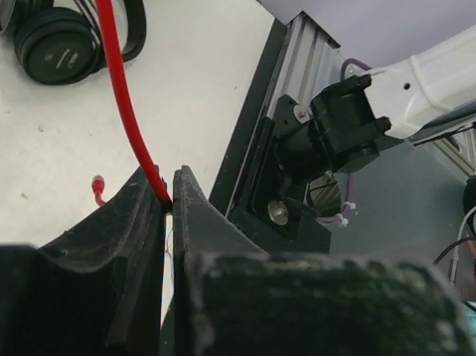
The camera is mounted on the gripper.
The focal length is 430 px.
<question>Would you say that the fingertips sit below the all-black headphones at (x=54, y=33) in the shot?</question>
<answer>Yes</answer>
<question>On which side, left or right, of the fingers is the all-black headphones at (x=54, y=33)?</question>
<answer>Left</answer>
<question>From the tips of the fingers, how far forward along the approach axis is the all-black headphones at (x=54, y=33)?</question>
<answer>19.6 cm</answer>
